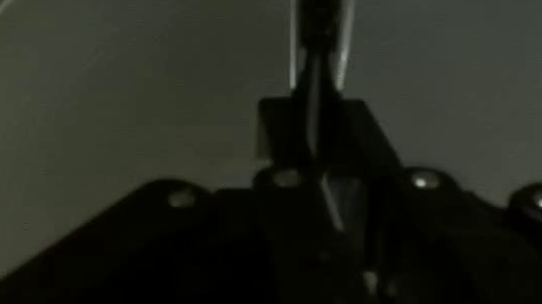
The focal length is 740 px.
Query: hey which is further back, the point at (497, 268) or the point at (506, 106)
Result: point at (506, 106)
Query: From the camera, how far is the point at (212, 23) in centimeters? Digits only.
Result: 16.8
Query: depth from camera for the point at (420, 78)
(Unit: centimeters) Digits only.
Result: 18.4
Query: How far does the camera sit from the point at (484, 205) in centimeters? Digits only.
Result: 13.3
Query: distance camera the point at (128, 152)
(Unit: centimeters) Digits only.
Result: 18.6
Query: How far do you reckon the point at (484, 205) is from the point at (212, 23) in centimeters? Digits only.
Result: 7.1
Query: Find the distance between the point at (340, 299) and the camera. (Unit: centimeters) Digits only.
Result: 9.5
